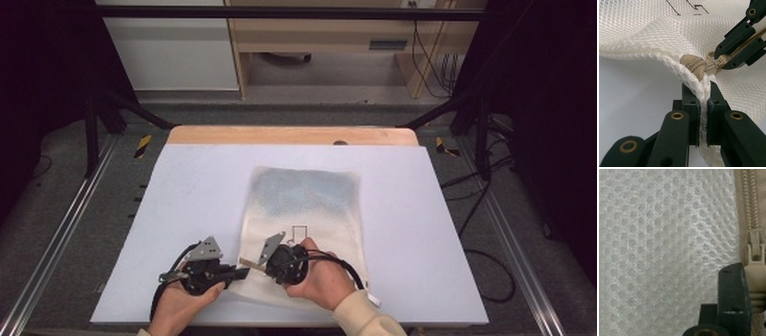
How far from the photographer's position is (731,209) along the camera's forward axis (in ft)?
0.394

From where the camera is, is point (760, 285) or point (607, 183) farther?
point (607, 183)

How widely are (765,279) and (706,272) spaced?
0.036 meters

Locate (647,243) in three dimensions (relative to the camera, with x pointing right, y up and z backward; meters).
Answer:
(-0.014, 0.004, -0.130)

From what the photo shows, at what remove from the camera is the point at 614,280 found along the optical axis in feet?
0.413

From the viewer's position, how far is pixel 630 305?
125 millimetres

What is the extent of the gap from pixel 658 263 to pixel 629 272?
1.2 cm

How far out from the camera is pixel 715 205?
12.6 centimetres

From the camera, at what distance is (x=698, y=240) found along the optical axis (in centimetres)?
13.2

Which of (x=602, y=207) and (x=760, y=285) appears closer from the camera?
(x=760, y=285)

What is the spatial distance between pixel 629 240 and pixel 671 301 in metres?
0.031

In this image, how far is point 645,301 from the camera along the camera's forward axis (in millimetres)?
127

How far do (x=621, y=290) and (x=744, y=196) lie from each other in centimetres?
6.3

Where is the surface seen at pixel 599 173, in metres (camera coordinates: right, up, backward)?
(-0.038, 0.037, -0.150)

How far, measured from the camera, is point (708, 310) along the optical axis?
8.9cm

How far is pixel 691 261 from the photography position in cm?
13.2

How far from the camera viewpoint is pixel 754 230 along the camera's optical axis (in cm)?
11.1

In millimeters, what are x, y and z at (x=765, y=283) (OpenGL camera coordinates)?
(29, -11, -99)

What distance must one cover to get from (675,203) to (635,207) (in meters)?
0.017
